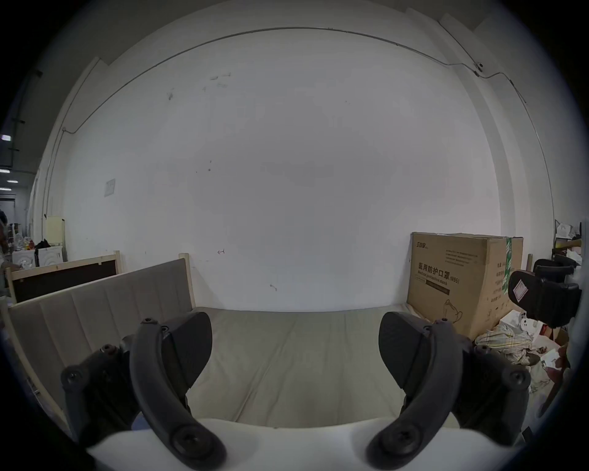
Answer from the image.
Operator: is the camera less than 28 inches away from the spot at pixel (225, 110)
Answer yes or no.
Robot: no
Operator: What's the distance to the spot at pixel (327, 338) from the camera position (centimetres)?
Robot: about 73.9 centimetres
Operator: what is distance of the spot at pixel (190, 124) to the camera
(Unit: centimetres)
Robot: about 101.1 centimetres
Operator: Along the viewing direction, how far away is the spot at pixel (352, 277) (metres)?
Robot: about 1.022 metres
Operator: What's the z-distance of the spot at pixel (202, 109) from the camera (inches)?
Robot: about 39.5 inches
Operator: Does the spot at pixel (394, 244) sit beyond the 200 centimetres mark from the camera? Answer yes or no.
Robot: no
